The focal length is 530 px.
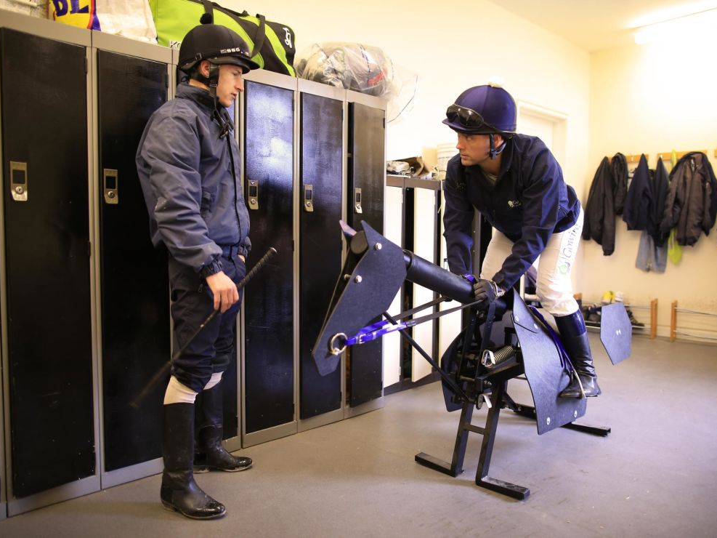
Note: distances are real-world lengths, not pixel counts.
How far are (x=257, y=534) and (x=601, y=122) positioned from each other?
19.4ft

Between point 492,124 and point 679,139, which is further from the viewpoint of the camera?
point 679,139

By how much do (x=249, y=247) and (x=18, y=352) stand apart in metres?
0.89

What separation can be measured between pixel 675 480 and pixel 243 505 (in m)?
1.75

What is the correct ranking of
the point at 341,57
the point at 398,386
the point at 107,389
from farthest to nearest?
the point at 398,386
the point at 341,57
the point at 107,389

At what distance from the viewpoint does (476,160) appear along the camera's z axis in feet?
7.43

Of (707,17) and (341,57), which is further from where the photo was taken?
(707,17)

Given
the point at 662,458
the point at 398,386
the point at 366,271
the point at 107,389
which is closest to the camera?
the point at 366,271

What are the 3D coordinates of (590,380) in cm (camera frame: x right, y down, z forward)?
(112, 54, 257)

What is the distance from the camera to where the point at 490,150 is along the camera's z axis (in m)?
2.22

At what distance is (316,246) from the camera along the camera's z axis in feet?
8.97

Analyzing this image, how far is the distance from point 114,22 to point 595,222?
5.30 meters

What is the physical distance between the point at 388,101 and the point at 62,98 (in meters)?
1.80

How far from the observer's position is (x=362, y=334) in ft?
5.62

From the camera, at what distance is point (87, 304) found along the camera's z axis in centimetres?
199

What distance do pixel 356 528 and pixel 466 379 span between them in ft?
2.50

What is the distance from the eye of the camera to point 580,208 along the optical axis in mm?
2606

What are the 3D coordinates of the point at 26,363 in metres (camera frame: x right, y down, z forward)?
(-1.14, 0.33, 1.85)

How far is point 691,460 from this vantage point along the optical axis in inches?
94.4

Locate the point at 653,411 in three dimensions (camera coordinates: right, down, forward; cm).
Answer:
(172, 83, 310)

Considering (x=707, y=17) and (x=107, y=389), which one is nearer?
(x=107, y=389)

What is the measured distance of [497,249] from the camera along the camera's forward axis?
8.84 ft

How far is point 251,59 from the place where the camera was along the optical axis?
84.1 inches
